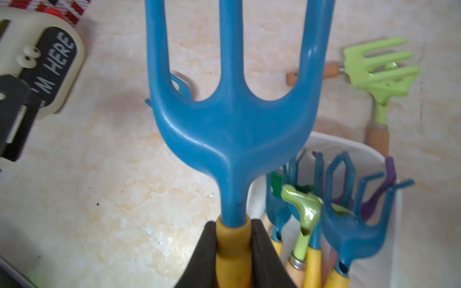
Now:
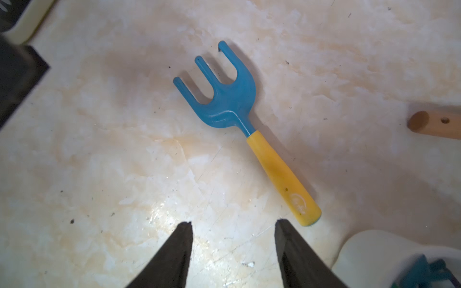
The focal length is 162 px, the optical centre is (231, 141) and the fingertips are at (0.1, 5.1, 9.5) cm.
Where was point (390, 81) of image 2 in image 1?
[270, 63]
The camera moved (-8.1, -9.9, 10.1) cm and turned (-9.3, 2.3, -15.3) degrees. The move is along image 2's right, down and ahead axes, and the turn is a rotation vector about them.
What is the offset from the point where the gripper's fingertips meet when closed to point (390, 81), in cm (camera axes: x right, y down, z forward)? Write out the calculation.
Same point in image 1: (270, 63)
Lens distortion: small
Corrected for the turn = (270, 63) rotated by (9.3, -2.3, 15.3) degrees = (291, 43)
Disparity in x = 291 - 390 = -99 px
Pixels from centre = 291 - 231 = 60 px
Depth = (focal length * move right - pixels from centre * move ahead) / disparity = (162 * (-8.1) - 60 * 10.1) / (-99) = (-1312.2 - 606) / (-99) = -1918.2 / (-99) = 19.4 cm
Right of the camera ≈ 19.1 cm
Down from the camera ≈ -6.7 cm
Offset = (right, down, depth) - fingertips = (19.1, -6.7, 19.4) - (0.1, 5.1, 9.5) = (19.0, -11.8, 9.9) cm
Between the fingers? no
